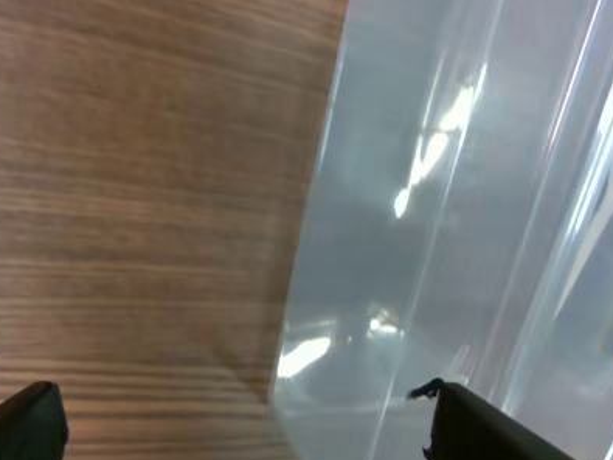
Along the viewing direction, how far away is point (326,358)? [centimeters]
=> 20.8 centimeters, roughly.
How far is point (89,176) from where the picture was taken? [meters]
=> It's about 0.141 meters away.
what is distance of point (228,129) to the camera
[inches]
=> 6.2 inches or so.
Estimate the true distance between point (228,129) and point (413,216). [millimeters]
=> Somewhere around 86 millimeters.
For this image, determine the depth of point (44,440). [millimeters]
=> It's 83 millimeters away.
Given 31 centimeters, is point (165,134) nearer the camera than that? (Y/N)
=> Y
